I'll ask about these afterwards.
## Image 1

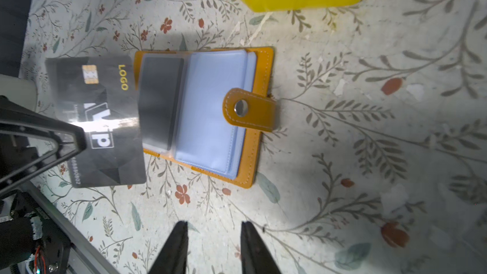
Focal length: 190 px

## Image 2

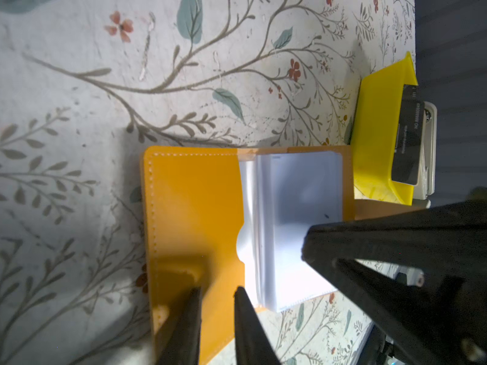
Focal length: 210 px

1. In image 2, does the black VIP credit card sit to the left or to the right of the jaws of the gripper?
right
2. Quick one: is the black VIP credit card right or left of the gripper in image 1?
left
